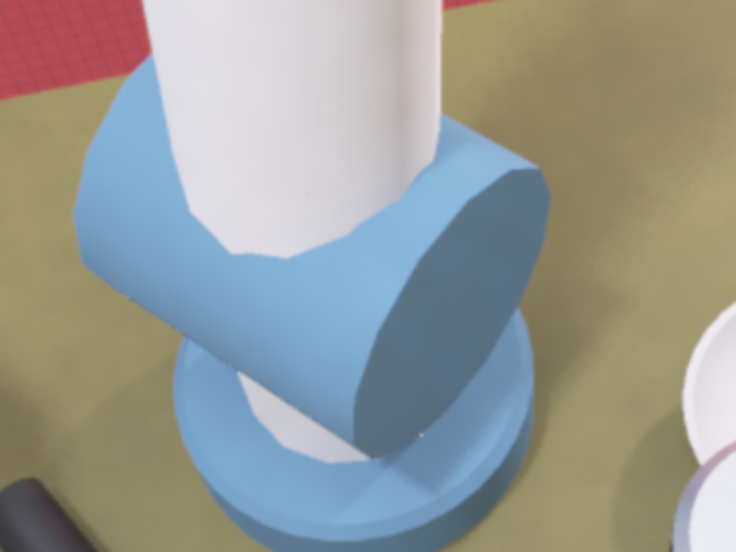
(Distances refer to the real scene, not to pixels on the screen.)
* **the spot at (372, 504) ↔ the spot at (521, 459) distance:** 6 centimetres.
* **the spot at (105, 241) depth from viewpoint:** 45 centimetres.
* **the spot at (372, 504) minus the spot at (303, 185) depth:** 12 centimetres.
* **distance camera to the spot at (508, 330):** 54 centimetres.
